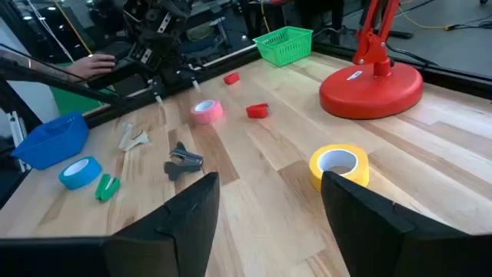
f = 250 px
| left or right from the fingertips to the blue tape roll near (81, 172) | left |
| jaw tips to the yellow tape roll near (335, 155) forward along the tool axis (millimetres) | 161 |
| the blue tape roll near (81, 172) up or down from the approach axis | down |
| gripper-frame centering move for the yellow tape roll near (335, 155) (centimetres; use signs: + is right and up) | [+8.5, -6.0] |
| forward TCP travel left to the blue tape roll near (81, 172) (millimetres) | 279 |
